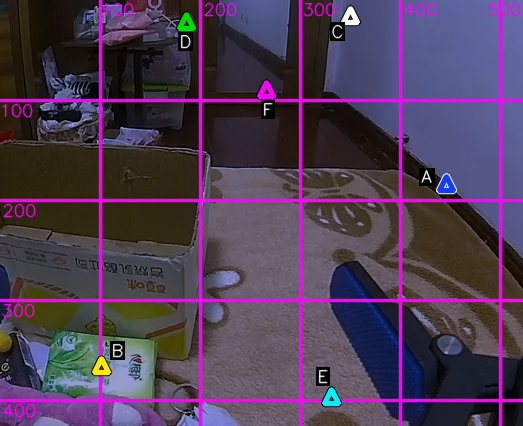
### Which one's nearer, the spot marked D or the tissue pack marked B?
tissue pack marked B

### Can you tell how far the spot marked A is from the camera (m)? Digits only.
1.37

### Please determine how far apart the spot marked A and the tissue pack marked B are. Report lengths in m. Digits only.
1.42

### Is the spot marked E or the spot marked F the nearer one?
spot marked E

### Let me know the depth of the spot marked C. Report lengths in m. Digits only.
1.85

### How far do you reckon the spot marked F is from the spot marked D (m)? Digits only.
0.62

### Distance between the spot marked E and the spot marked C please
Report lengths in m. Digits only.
2.03

